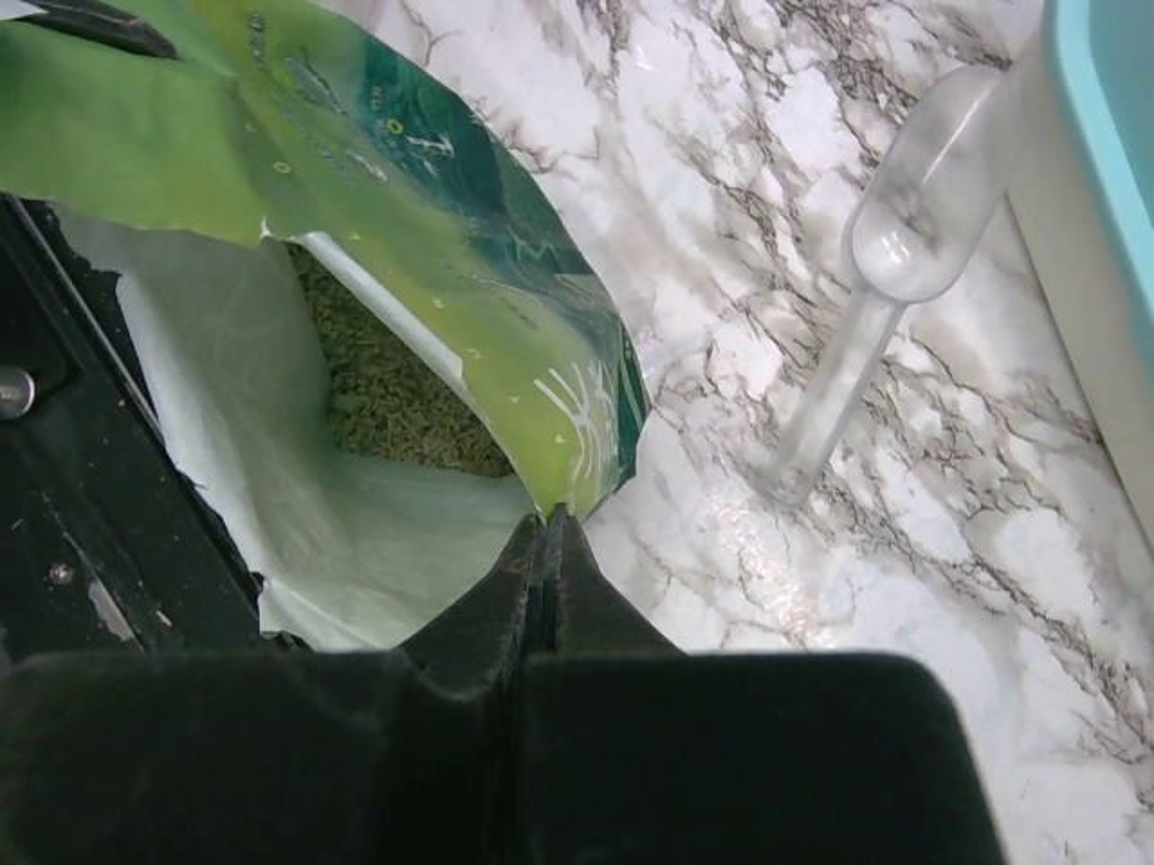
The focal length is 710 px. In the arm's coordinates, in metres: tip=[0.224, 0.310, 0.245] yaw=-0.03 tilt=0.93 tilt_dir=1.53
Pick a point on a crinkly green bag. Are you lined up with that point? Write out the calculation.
Crinkly green bag: at (285, 127)
Going straight down, the gripper lands at: (564, 500)
Gap right in the image ≈ -0.060 m
Gap up in the image ≈ 0.089 m
Image right, in the arm's axes = (cos(yaw), sin(yaw)) = (cos(-0.03), sin(-0.03)) = (1.000, -0.030)
Image up, in the arm's axes = (-sin(yaw), cos(yaw)) = (0.030, 1.000)
Move = gap right × image right + gap up × image up = -0.060 × (1.000, -0.030) + 0.089 × (0.030, 1.000) = (-0.057, 0.091) m
New position = tip + move = (0.224, 0.310) + (-0.057, 0.091) = (0.167, 0.401) m
Distance to move = √((-0.057)² + 0.091²) = 0.107 m
Lined up (within 0.02 m)? 0.107 ≥ 0.02, so no
